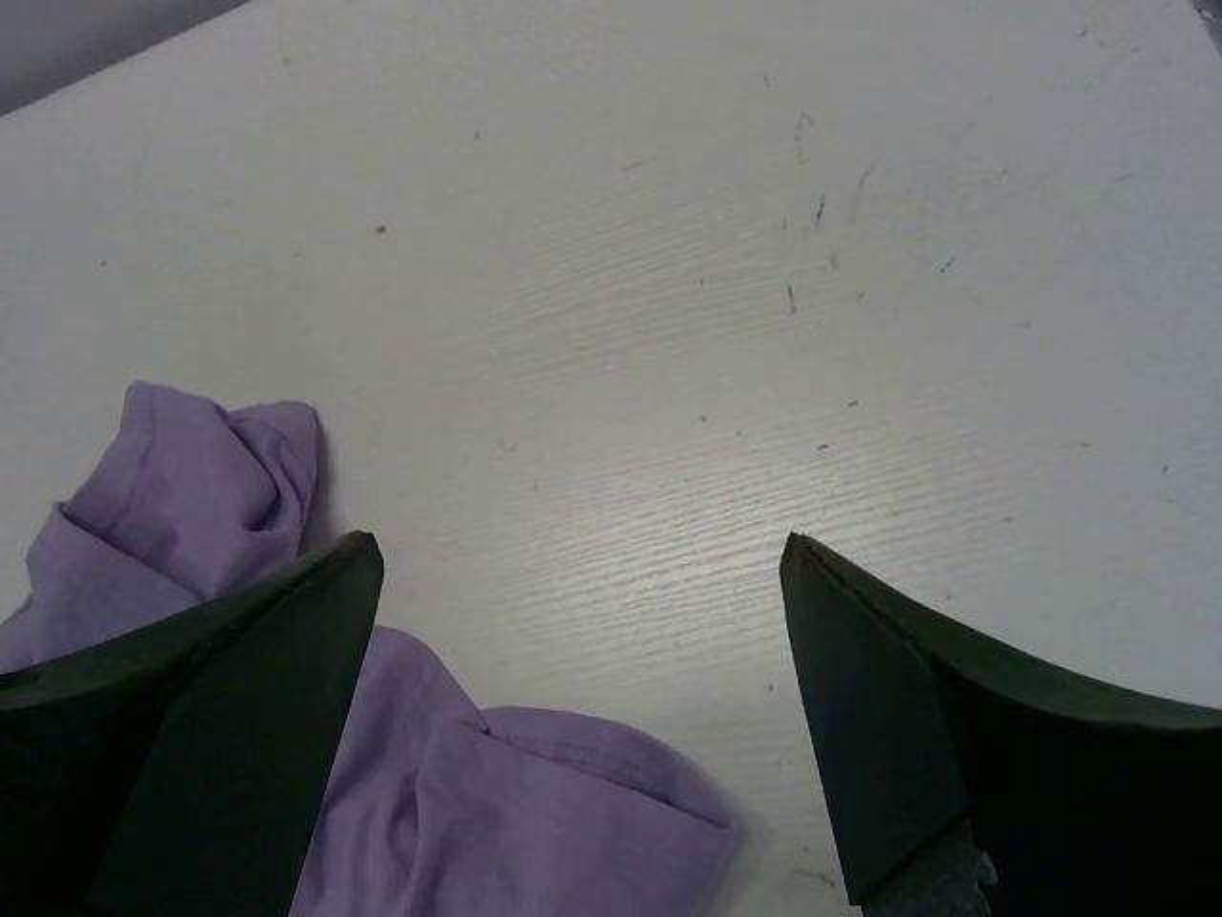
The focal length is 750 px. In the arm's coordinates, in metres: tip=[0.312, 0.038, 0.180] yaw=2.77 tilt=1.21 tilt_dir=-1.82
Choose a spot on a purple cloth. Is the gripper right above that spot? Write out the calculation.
Purple cloth: at (464, 810)
Spot straight below the gripper: (725, 630)
Gap right in the image: about -0.101 m
Gap up in the image: about -0.069 m
Image right, in the arm's axes = (cos(yaw), sin(yaw)) = (cos(2.77), sin(2.77)) = (-0.932, 0.363)
Image up, in the arm's axes = (-sin(yaw), cos(yaw)) = (-0.363, -0.932)
Move = gap right * image right + gap up * image up = -0.101 * (-0.932, 0.363) + (-0.069) * (-0.363, -0.932) = (0.119, 0.028) m
Goal = tip + move = (0.312, 0.038) + (0.119, 0.028) = (0.431, 0.066) m
Length of the move = sqrt(0.119^2 + 0.028^2) = 0.122 m
Lined up (within 0.02 m)? 0.122 >= 0.02, so no
